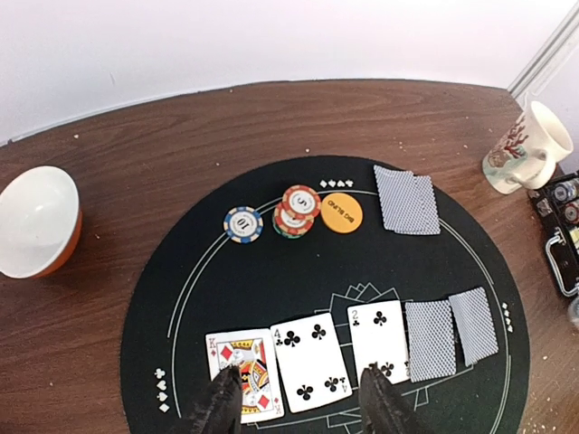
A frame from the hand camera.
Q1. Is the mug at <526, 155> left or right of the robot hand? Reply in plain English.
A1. The lateral correction needed for the mug at <526, 155> is to the right.

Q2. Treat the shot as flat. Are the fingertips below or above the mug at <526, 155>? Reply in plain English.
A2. In the shot, the fingertips are below the mug at <526, 155>.

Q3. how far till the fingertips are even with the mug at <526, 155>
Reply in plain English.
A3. The approach-axis offset between the TCP and the mug at <526, 155> is 0.289 m.

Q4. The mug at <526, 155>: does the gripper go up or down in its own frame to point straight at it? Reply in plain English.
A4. For pointing at the mug at <526, 155>, the required vertical shift in the end effector's frame is up.

